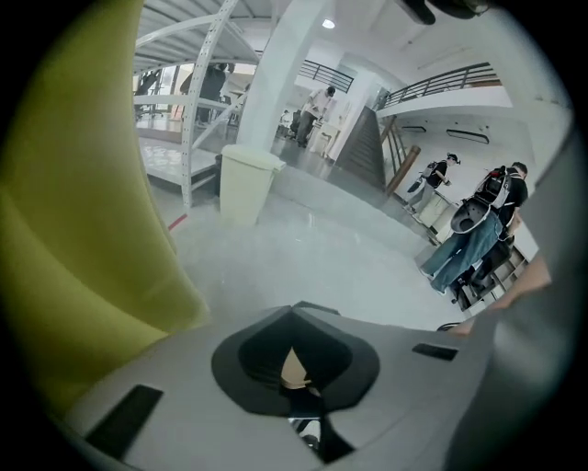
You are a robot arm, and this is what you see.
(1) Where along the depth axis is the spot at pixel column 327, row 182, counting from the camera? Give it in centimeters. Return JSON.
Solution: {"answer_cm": 114.1}
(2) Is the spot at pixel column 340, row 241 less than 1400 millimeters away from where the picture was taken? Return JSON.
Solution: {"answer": true}
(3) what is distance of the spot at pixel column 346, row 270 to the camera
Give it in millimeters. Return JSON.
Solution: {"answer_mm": 851}
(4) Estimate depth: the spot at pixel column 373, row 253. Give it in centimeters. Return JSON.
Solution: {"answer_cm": 114.8}
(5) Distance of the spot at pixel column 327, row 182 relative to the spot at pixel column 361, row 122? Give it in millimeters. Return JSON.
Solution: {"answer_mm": 2277}
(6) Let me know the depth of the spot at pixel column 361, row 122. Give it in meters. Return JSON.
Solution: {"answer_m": 2.146}
